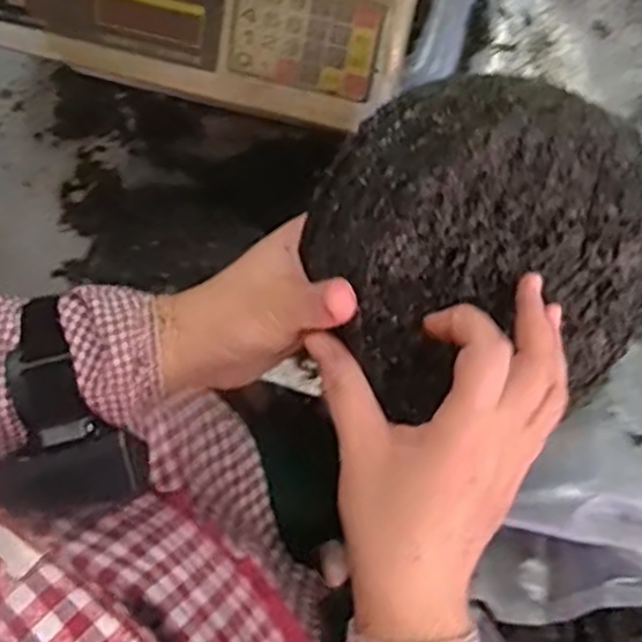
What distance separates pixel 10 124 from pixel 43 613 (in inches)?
23.35

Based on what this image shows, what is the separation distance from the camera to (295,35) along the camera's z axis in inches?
20.68

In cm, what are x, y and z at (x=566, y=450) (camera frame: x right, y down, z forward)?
(17.7, 9.0, 54.5)

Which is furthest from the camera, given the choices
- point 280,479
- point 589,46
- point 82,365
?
point 280,479

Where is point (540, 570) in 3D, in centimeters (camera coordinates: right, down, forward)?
(15.8, 17.3, 55.6)

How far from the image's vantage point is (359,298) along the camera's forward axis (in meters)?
0.348

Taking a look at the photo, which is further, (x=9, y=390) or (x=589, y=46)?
(x=589, y=46)

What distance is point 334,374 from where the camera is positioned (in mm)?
366

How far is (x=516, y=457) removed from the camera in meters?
0.359

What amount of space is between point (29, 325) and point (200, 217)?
0.327 meters

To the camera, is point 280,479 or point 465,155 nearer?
point 465,155

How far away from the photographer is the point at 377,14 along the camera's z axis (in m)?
0.510

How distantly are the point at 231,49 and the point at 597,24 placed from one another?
0.983 feet

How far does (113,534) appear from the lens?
0.436 meters

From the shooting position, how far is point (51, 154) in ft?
2.484

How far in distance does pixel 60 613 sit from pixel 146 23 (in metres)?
0.412

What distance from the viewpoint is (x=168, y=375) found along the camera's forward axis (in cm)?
40.4

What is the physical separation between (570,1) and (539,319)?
35.6cm

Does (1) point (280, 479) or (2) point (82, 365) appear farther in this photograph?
(1) point (280, 479)

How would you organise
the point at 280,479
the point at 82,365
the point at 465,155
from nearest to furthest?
the point at 465,155, the point at 82,365, the point at 280,479

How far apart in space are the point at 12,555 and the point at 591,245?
30.2 cm

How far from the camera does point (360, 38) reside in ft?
1.682

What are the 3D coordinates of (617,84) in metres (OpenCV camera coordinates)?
(0.242, -0.192, 0.569)
